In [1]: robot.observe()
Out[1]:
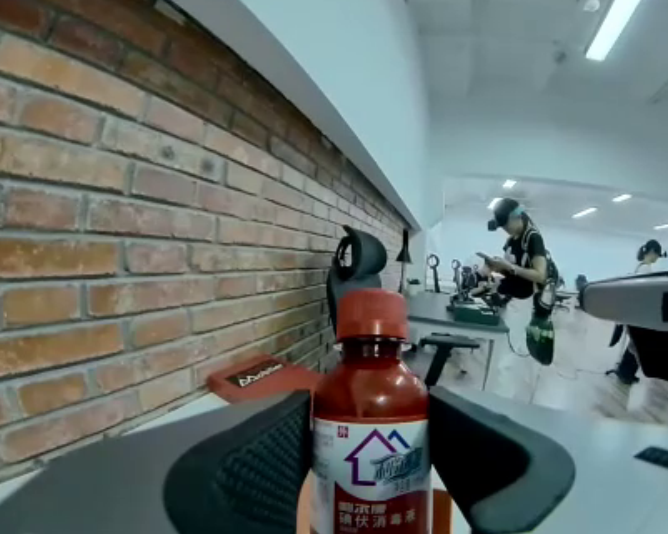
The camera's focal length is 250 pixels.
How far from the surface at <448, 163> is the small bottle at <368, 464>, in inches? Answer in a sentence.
In the real scene, the small bottle at <368, 464> and the surface at <448, 163> are separated by 112.8 inches, point to point.
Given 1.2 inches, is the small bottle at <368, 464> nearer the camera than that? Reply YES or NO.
NO
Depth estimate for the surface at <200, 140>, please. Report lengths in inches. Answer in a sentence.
From where the picture was taken, the surface at <200, 140> is about 16.2 inches away.
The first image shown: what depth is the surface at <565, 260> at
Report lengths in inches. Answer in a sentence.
The distance from the camera to the surface at <565, 260> is 127.8 inches.
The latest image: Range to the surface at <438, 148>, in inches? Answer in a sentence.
The estimated depth of the surface at <438, 148> from the camera is 95.5 inches.
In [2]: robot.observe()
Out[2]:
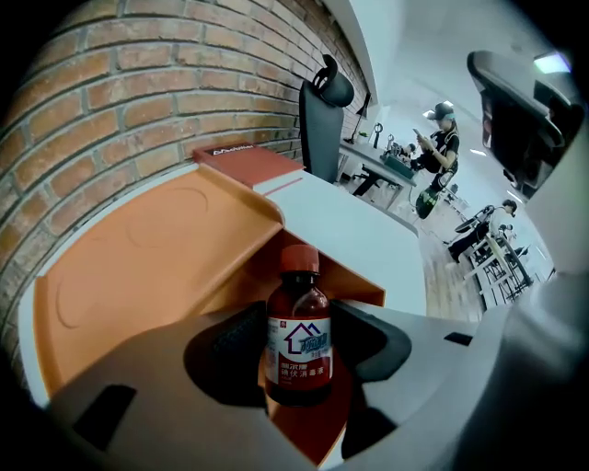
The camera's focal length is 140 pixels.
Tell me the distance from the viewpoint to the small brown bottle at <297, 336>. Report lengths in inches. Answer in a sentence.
The range from the camera to the small brown bottle at <297, 336> is 2.7 inches.
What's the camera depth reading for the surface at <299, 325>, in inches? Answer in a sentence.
Judging by eye, the surface at <299, 325> is 2.7 inches from the camera.
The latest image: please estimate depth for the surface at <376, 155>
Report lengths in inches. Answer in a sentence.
The z-distance from the camera to the surface at <376, 155> is 42.4 inches.
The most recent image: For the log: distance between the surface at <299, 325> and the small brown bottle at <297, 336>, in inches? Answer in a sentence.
From the surface at <299, 325> to the small brown bottle at <297, 336> it is 0.3 inches.
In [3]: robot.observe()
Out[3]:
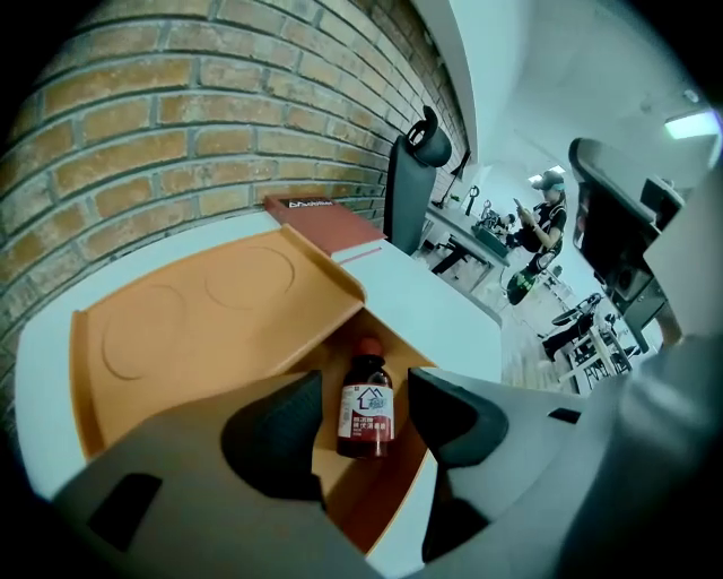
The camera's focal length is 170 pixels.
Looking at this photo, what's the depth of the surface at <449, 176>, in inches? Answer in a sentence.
The surface at <449, 176> appears at a camera distance of 54.1 inches.
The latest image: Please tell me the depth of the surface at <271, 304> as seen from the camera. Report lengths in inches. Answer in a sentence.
The range from the camera to the surface at <271, 304> is 4.8 inches.
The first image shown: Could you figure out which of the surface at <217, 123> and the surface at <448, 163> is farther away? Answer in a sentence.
Of the pair the surface at <217, 123> and the surface at <448, 163>, the one farther out is the surface at <448, 163>.
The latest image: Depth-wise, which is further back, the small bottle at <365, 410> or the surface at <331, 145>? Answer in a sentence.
When the small bottle at <365, 410> and the surface at <331, 145> are compared by camera distance, the farther is the surface at <331, 145>.
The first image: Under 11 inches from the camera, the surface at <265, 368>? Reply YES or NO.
NO
